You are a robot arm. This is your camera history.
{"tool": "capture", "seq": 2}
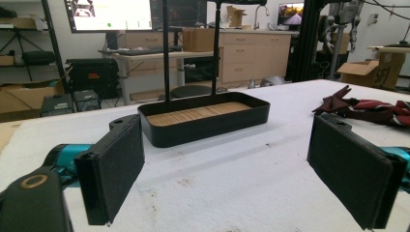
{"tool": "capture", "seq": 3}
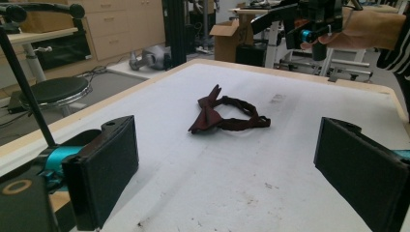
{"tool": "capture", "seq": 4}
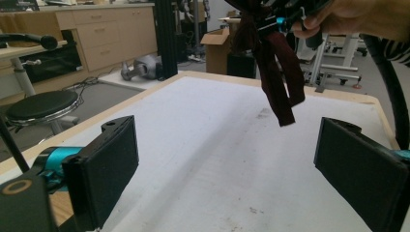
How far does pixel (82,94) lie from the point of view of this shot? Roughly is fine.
2.26 m or so.

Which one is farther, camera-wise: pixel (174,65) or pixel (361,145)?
It would be pixel (174,65).

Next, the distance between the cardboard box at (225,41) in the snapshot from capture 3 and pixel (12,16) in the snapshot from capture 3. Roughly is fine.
roughly 2.18 m

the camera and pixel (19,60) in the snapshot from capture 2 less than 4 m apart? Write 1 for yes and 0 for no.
1

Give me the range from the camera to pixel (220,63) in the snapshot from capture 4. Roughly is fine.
2.26 m or so.

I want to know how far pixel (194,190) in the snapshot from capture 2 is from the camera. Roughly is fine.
0.19 m from the camera.

